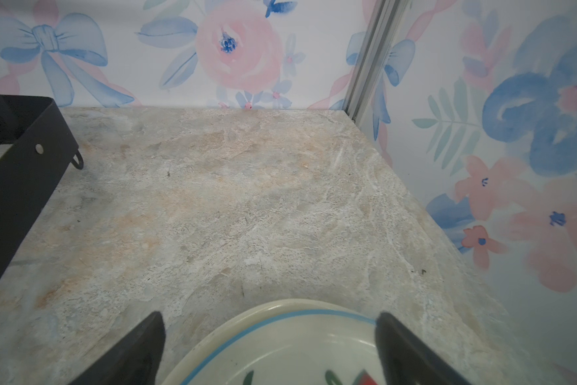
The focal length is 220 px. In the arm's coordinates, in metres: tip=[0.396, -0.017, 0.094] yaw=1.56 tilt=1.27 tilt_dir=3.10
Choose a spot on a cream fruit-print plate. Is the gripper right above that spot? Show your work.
Cream fruit-print plate: at (279, 345)
Where the gripper would land: (258, 360)
Gap right in the image ≈ 0.012 m
Gap up in the image ≈ 0.008 m
Image right, in the arm's axes = (cos(yaw), sin(yaw)) = (cos(1.56), sin(1.56)) = (0.011, 1.000)
Image up, in the arm's axes = (-sin(yaw), cos(yaw)) = (-1.000, 0.011)
Move = gap right × image right + gap up × image up = 0.012 × (0.011, 1.000) + 0.008 × (-1.000, 0.011) = (-0.008, 0.012) m
New position = tip + move = (0.396, -0.017) + (-0.008, 0.012) = (0.388, -0.005) m
Distance to move = √((-0.008)² + 0.012²) = 0.014 m
Lined up (within 0.02 m)? 0.014 < 0.02, so yes
